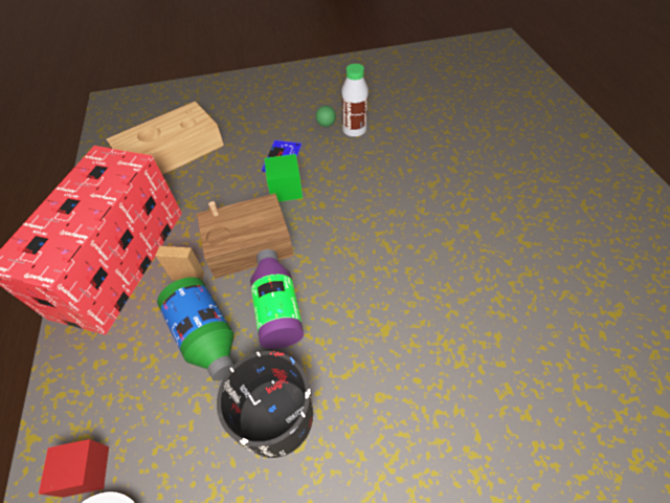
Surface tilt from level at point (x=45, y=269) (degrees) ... 0°
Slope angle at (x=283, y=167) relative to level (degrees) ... 0°
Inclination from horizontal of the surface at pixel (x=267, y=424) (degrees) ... 0°
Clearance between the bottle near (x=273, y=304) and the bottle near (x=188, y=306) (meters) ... 0.030 m
